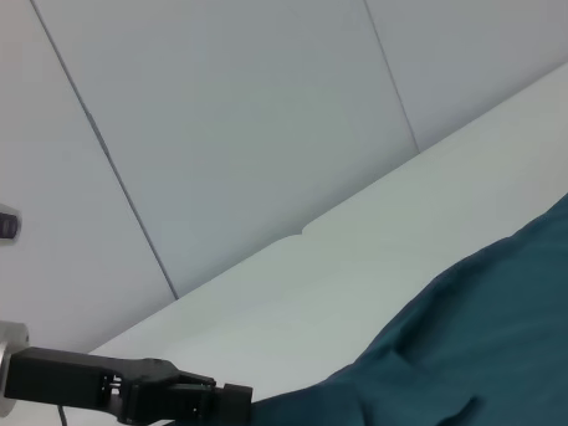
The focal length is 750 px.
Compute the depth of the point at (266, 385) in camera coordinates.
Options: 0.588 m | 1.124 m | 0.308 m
0.588 m
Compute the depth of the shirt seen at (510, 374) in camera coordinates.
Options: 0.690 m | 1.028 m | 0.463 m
0.463 m
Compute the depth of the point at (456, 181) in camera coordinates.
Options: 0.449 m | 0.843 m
0.843 m
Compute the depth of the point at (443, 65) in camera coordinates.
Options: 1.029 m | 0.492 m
1.029 m
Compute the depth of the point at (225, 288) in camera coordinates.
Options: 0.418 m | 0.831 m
0.831 m
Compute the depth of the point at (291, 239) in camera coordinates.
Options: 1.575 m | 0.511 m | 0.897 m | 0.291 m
0.897 m
